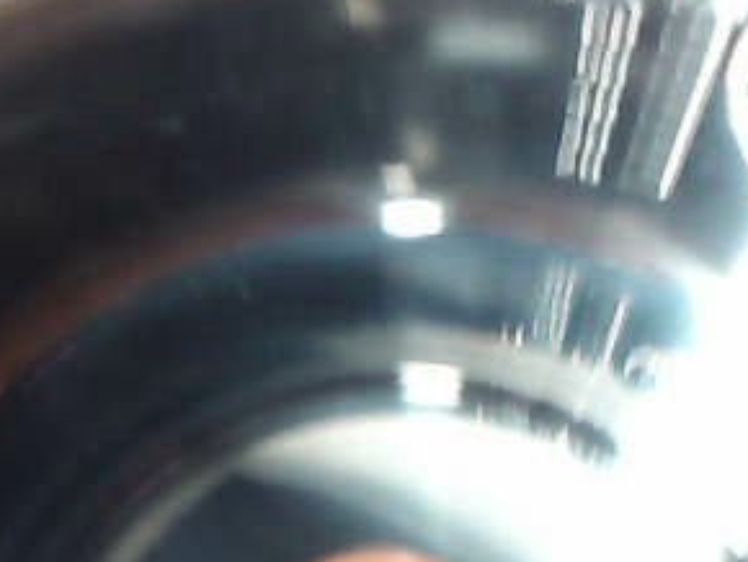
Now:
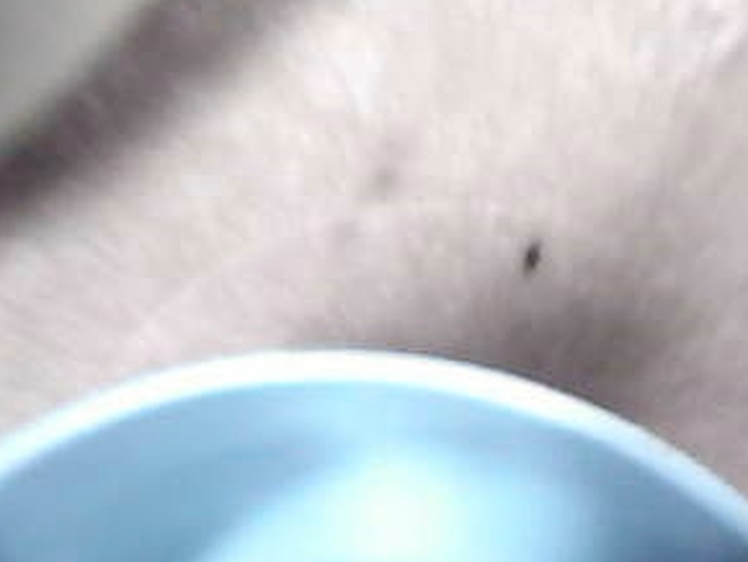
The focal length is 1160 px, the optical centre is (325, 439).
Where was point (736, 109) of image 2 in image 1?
out of view
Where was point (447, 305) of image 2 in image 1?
out of view
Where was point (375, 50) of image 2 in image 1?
out of view
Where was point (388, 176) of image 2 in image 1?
out of view
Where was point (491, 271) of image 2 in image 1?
out of view
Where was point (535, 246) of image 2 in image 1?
out of view
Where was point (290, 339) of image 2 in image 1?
out of view
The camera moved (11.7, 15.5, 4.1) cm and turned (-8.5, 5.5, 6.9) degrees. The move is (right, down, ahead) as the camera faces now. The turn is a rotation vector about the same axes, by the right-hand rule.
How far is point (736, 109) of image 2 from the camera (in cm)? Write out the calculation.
Match in image 1: out of view, so can't triangulate
Depth ≈ 17.2 cm
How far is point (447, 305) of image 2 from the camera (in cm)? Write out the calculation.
Match in image 1: out of view, so can't triangulate
Depth ≈ 17.0 cm
